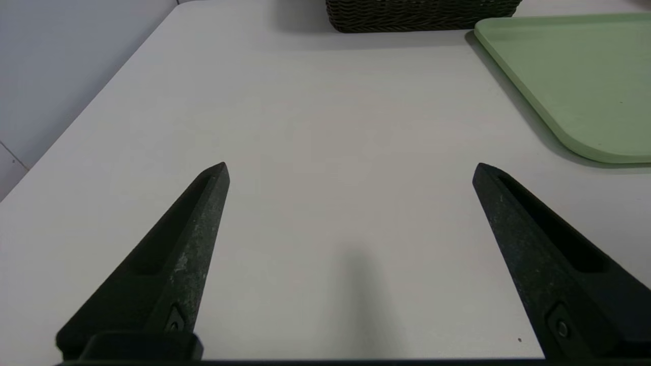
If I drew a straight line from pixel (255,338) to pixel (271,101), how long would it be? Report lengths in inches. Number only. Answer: 8.7
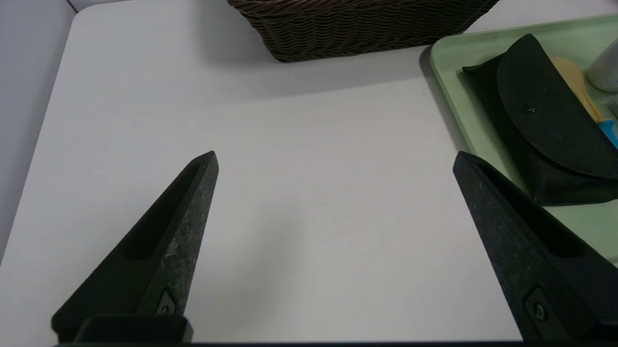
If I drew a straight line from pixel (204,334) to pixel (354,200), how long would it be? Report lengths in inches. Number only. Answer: 6.4
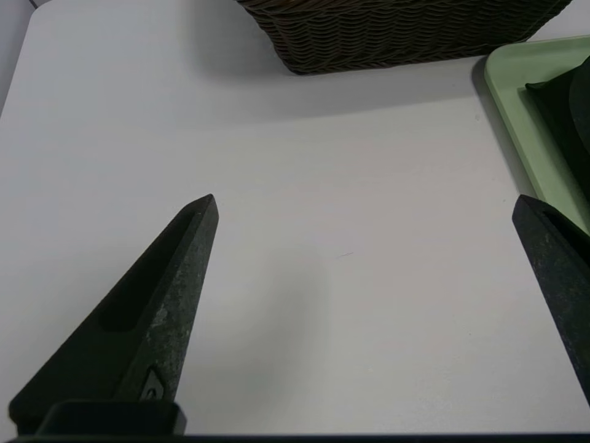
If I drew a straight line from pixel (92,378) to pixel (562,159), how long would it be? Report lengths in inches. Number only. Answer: 13.3
